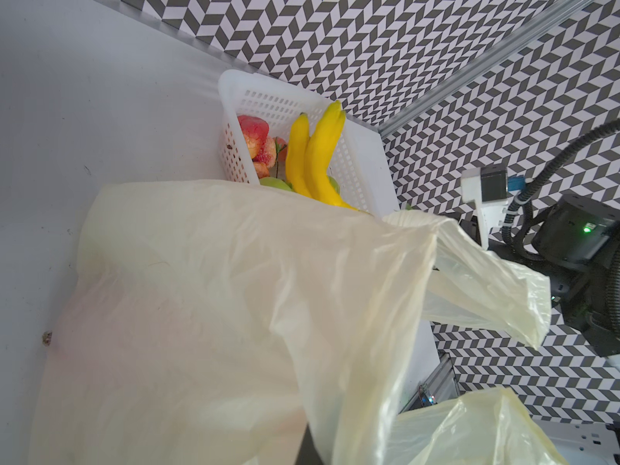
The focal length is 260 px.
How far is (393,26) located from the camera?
0.543 metres

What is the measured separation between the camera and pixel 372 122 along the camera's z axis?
84.6 cm

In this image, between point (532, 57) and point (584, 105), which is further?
point (532, 57)

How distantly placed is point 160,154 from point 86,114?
0.078 metres

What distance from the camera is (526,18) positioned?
1.970ft

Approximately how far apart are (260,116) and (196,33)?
0.601 ft

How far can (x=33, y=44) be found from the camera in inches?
12.66

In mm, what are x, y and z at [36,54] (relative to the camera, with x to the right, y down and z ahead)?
(-295, -178, 320)

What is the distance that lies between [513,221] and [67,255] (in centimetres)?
48.8

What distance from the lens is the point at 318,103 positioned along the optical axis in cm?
47.8

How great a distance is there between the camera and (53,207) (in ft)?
0.927

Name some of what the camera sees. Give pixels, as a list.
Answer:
- bag [226, 301]

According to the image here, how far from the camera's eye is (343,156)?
1.717 ft

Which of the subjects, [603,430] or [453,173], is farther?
[453,173]

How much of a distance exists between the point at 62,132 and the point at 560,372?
102.5 cm

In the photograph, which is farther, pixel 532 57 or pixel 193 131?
pixel 532 57

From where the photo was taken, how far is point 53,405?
232mm

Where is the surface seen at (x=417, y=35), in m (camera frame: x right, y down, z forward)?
(0.232, -0.391, 0.577)
